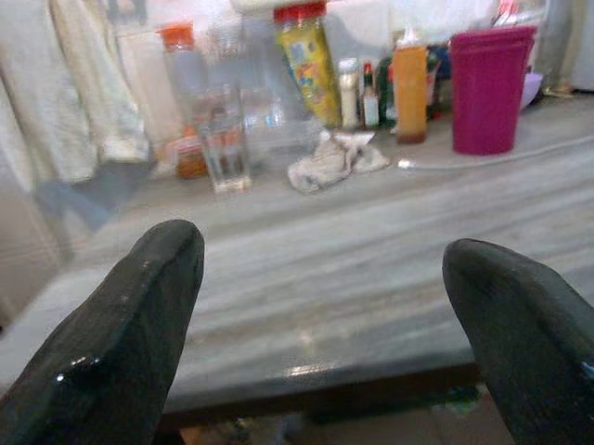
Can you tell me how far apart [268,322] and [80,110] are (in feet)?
2.404

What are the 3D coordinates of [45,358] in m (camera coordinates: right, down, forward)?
(-0.039, 0.021, 0.057)

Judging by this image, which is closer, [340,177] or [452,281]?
[452,281]

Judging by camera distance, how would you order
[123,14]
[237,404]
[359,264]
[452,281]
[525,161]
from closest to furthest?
[452,281]
[237,404]
[359,264]
[525,161]
[123,14]

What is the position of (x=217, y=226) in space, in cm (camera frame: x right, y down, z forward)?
(-10.5, 1.0, 47.6)

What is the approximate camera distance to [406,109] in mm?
630

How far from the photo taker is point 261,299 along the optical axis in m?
0.332

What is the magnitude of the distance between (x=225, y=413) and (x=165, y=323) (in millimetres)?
224

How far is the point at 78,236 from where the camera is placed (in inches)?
38.76

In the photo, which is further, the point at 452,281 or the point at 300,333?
the point at 300,333

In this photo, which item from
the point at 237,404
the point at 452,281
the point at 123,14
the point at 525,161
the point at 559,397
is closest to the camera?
the point at 559,397

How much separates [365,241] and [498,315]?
31.1 centimetres

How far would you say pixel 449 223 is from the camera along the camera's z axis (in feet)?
1.299

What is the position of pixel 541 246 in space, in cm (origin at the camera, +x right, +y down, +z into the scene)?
(21.6, 2.5, 33.8)

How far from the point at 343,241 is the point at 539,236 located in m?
0.183

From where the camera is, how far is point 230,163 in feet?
1.861

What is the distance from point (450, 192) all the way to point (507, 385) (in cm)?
41.6

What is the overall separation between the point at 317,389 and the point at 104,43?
79.9 centimetres

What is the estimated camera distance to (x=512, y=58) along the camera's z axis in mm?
491

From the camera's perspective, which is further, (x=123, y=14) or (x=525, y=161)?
(x=123, y=14)

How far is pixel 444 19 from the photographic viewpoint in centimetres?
83.7

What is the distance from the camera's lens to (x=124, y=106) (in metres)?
0.801

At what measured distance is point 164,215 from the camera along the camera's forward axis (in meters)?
0.534
